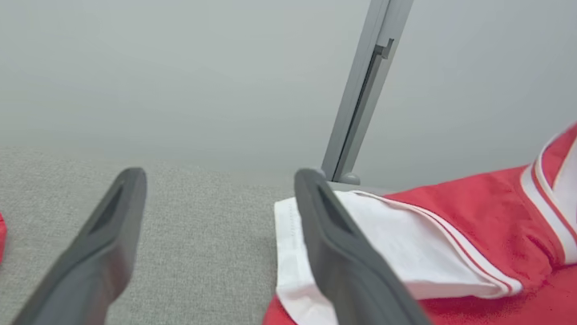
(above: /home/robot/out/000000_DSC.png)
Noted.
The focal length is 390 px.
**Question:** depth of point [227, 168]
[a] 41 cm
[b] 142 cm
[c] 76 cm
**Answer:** c

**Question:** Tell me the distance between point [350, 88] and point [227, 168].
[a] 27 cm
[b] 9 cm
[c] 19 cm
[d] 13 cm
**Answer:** a

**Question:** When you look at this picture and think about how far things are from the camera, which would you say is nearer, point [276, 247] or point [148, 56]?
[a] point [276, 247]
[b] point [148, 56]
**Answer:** a

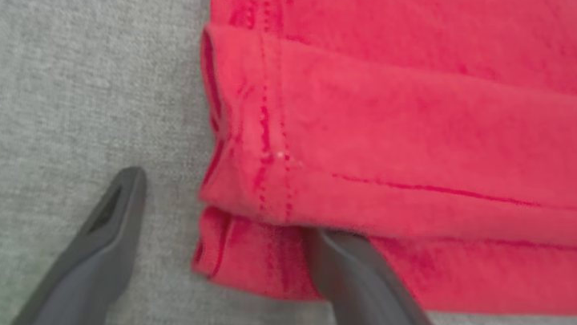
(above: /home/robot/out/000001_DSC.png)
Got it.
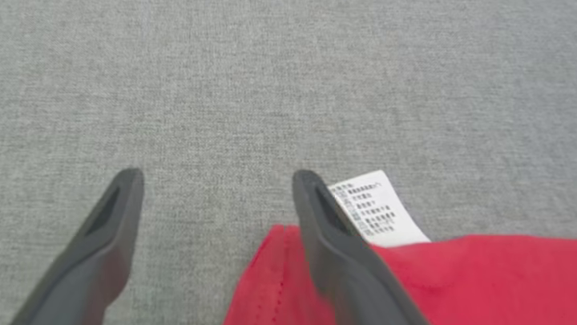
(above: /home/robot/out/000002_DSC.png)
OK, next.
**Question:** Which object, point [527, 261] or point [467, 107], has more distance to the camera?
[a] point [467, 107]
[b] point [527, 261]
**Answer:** a

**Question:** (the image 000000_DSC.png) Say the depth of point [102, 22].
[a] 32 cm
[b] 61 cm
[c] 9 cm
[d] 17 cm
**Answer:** b

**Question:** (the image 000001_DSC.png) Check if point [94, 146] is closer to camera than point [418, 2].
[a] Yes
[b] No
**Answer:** a

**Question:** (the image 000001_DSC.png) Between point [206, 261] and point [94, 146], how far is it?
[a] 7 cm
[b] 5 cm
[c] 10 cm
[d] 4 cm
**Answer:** d

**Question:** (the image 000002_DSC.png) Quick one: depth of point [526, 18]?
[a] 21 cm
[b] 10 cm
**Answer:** a

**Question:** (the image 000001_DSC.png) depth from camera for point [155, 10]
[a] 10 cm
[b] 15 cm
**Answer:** a

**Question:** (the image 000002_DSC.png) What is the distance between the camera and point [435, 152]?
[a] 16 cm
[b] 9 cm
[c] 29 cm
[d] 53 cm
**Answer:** a

